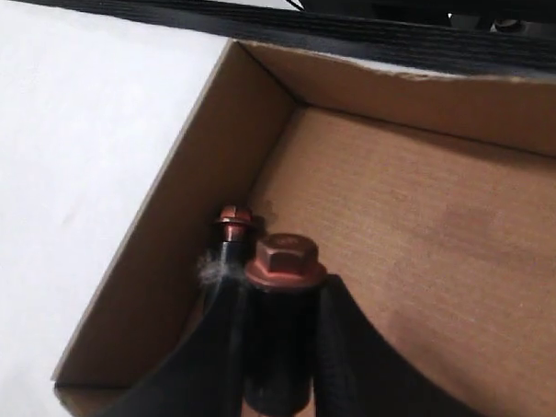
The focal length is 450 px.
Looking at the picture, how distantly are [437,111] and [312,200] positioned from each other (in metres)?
0.063

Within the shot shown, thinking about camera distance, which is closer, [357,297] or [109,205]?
[357,297]

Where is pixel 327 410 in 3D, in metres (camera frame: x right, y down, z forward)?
(0.010, 0.039, 0.090)

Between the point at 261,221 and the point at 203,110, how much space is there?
0.185 feet

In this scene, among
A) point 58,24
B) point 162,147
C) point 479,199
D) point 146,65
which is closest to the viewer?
point 479,199

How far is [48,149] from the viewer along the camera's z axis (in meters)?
0.325

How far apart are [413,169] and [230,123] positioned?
0.077m

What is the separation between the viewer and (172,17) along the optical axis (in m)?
0.305

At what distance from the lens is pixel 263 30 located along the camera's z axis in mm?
251

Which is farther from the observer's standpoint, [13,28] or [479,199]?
[13,28]

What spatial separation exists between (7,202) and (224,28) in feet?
0.657

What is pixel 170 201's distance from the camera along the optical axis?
18.2cm

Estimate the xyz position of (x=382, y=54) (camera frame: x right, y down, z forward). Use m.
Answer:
(0.048, -0.070, 0.205)

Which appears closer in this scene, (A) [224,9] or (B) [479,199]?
(B) [479,199]

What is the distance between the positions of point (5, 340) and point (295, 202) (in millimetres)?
201

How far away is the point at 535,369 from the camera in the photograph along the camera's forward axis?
5.27 inches

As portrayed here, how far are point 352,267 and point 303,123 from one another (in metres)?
0.074

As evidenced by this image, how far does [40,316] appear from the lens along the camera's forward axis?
0.865ft

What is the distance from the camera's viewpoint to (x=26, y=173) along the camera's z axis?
32.9cm

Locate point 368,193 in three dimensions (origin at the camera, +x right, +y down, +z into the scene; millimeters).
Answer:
(37, -6, 182)

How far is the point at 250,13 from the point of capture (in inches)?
10.35

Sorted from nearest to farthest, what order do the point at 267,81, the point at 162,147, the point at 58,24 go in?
the point at 267,81, the point at 162,147, the point at 58,24

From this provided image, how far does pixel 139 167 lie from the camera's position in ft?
0.873
